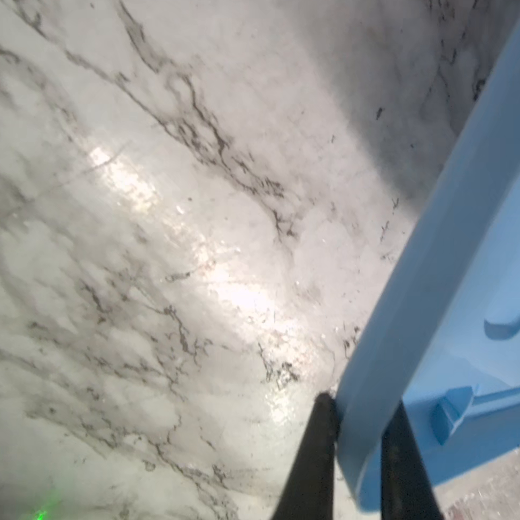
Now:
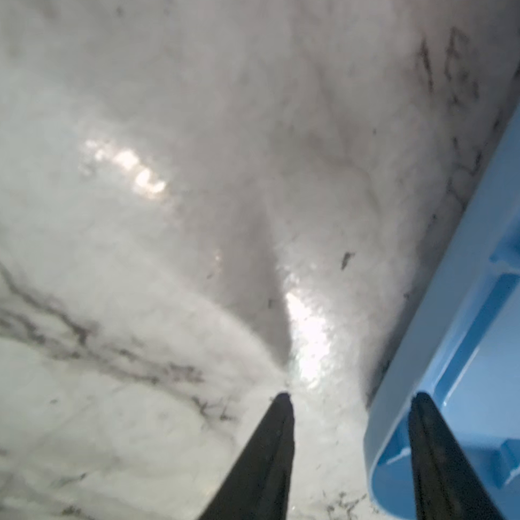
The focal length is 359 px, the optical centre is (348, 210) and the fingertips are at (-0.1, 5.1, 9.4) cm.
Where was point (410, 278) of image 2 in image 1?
[415, 132]
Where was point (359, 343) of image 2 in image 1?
[381, 181]
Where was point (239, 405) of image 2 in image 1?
[301, 223]
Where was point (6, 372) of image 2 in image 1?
[170, 169]
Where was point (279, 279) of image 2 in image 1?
[340, 121]
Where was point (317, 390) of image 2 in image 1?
[351, 218]
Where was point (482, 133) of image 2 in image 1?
[456, 39]
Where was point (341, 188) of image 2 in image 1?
[381, 63]
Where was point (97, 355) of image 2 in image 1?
[226, 164]
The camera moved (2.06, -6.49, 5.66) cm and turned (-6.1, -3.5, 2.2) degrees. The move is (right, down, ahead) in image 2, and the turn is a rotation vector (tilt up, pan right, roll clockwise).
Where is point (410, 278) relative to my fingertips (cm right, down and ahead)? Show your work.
In image 1: (415, 132)
Lens distortion: small
Corrected for the turn = (415, 132) rotated by (6.1, 3.5, -2.2) degrees = (436, 86)
Disparity in y = 86 − 278 = -192 px
Pixels from centre = 86 − 210 = -124 px
Depth = (focal length × move down − pixels from centre × move ahead) / disparity = (359 × (-6.49) − (-124) × 5.66) / (-192) = (-2329.91 − (-701.84)) / (-192) = -1628.07 / (-192) = 8.5 cm
Right of the camera = (x − centre x) × depth / focal length = (410 − 348) × 8.5 / 359 = 1.5 cm
Down from the camera = (y − centre y) × depth / focal length = (278 − 210) × 8.5 / 359 = 1.6 cm
From the fingertips = (right, down, depth) − fingertips = (1.5, 1.6, 8.5) − (-0.1, 5.1, 9.4) = (1.6, -3.5, -0.9) cm
If I closed now, would that point be between the fingertips? no
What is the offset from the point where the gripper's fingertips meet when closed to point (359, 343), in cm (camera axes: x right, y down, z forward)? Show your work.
In image 1: (381, 181)
Lens distortion: small
Corrected for the turn = (381, 181) rotated by (6.1, 3.5, -2.2) degrees = (402, 140)
Disparity in y = 140 − 343 = -203 px
Pixels from centre = 140 − 210 = -70 px
Depth = (focal length × move down − pixels from centre × move ahead) / disparity = (359 × (-6.49) − (-70) × 5.66) / (-203) = (-2329.91 − (-396.2)) / (-203) = -1933.71 / (-203) = 9.5 cm
Right of the camera ≈ 0.3 cm
Down from the camera ≈ 3.3 cm
From the fingertips = (right, down, depth) − fingertips = (0.3, 3.3, 9.5) − (-0.1, 5.1, 9.4) = (0.4, -1.8, 0.1) cm
If I closed now, would that point be between the fingertips? maybe
